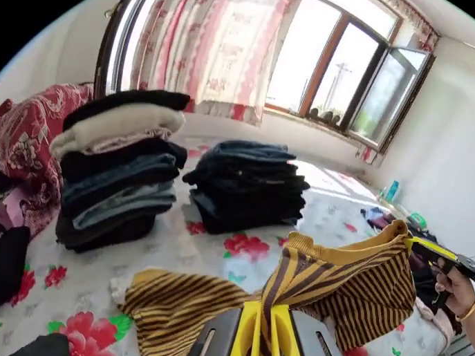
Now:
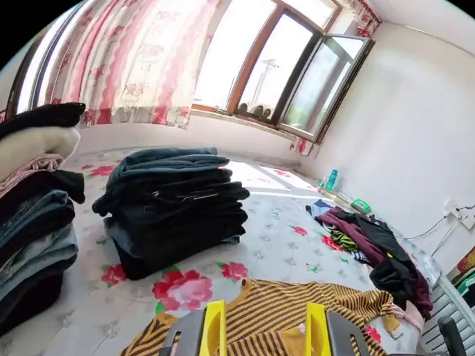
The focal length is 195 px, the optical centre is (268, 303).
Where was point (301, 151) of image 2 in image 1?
[365, 159]
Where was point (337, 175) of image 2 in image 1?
[398, 187]
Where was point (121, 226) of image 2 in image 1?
[206, 194]
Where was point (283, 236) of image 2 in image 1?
[334, 228]
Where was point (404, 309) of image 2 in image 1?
[433, 312]
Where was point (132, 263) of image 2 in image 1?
[212, 222]
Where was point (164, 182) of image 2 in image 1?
[245, 165]
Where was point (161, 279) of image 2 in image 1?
[232, 237]
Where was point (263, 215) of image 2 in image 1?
[321, 209]
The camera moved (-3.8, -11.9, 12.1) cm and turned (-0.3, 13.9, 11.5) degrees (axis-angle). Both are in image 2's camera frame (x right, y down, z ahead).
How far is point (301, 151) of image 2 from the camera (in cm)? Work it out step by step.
In image 1: (365, 159)
Lens distortion: too large to triangulate
Estimated depth ≈ 180.2 cm
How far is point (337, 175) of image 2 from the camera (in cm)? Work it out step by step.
In image 1: (398, 187)
Lens distortion: too large to triangulate
Estimated depth ≈ 176.8 cm
